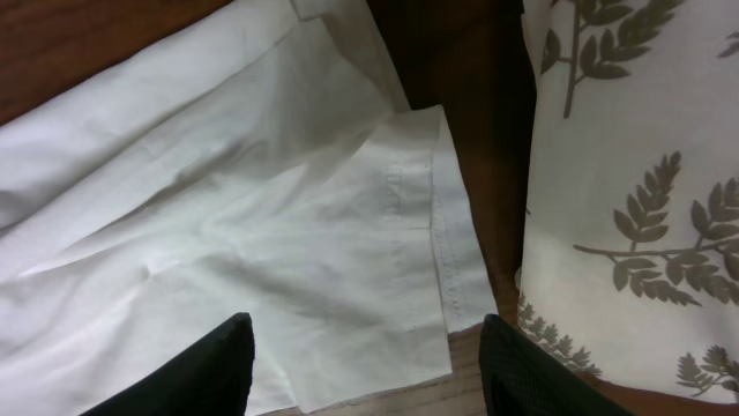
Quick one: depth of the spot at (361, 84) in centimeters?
16.2

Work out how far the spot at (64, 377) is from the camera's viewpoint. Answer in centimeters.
19.0

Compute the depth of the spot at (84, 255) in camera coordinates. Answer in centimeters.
17.5

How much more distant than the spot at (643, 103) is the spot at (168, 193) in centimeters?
6.5

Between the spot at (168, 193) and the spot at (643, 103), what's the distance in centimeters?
18.2

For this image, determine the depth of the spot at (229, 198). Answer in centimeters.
16.8

